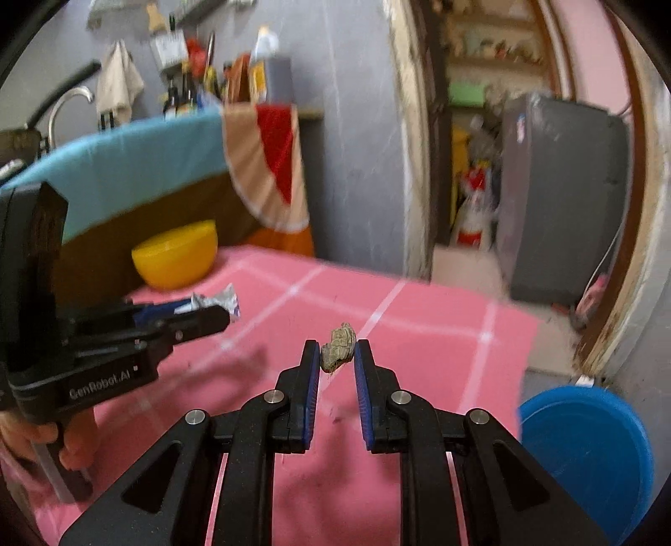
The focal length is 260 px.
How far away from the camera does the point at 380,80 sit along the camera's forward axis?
0.47 m

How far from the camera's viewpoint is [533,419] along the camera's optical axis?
0.650 ft

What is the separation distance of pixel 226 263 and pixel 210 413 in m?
0.25

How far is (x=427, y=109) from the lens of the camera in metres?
0.51

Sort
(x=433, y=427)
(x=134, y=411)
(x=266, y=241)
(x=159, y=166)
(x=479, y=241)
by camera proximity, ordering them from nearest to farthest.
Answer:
(x=433, y=427) < (x=134, y=411) < (x=159, y=166) < (x=266, y=241) < (x=479, y=241)

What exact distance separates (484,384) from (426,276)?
0.65 meters

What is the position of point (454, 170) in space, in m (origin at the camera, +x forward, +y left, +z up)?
(1.262, -0.697, 0.624)

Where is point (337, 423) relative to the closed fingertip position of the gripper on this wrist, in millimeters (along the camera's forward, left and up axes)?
(23, -2, -59)

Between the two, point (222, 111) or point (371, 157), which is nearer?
point (222, 111)

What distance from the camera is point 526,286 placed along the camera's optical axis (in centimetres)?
86.1

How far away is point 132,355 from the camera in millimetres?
83

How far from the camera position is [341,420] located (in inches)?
6.06

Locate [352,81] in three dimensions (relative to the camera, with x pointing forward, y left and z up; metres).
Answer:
(0.498, -0.049, 0.489)

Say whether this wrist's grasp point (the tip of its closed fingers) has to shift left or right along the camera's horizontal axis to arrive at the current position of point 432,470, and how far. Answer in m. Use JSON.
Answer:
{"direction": "right", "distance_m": 0.024}

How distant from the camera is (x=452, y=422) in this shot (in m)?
0.07

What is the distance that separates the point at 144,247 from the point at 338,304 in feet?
1.03

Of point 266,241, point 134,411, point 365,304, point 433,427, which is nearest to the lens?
point 433,427

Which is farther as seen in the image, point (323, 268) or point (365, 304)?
point (323, 268)

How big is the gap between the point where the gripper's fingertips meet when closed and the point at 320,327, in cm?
11.6

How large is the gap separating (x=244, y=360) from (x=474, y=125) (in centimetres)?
158.2

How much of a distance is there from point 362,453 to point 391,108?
2.098ft

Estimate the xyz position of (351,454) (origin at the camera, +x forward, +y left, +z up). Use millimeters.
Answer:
(129, -11, -105)

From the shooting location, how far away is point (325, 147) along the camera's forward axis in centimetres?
63.1

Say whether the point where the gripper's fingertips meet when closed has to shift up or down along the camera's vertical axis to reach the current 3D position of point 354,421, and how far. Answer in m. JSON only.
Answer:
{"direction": "down", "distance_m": 0.056}

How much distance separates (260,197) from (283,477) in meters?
0.48

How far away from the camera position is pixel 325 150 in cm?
63.6

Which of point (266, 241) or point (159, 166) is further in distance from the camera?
point (266, 241)
